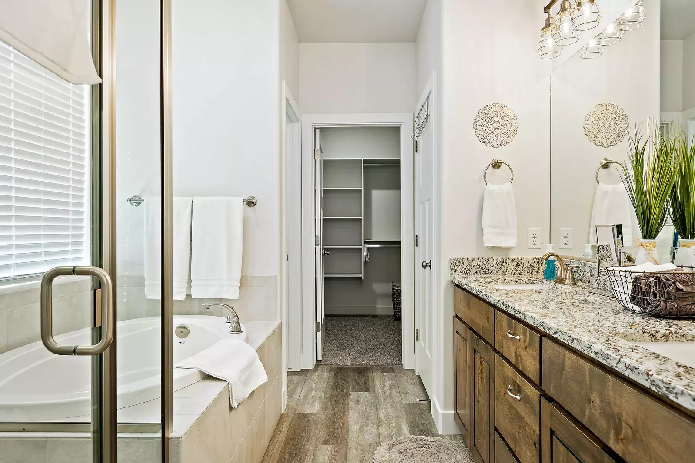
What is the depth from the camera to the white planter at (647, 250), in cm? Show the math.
Opposite edges: (636, 236), (636, 263)
Physical size parallel to the image plane ≈ 9.9 cm
Apparent size = 263 - 236 = 27 px
Focal length ≈ 400 px
Depth = focal length · physical size / apparent size = 400 · 9.9 / 27 = 146.7 cm
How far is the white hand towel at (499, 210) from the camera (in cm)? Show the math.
Opposite edges: (500, 184), (499, 247)
Physical size parallel to the image plane ≈ 34.7 cm
Apparent size = √((500 - 499)² + (247 - 184)²) = 63 px
Depth = focal length · physical size / apparent size = 400 · 34.7 / 63 = 220.3 cm
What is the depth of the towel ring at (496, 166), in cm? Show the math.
Opposite edges: (483, 174), (514, 174)
Physical size parallel to the image plane ≈ 17.8 cm
Apparent size = 514 - 483 = 31 px
Depth = focal length · physical size / apparent size = 400 · 17.8 / 31 = 229.7 cm
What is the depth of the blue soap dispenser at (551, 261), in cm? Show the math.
Opposite edges: (550, 243), (550, 280)
Physical size parallel to the image plane ≈ 19.2 cm
Apparent size = 280 - 243 = 37 px
Depth = focal length · physical size / apparent size = 400 · 19.2 / 37 = 207.6 cm
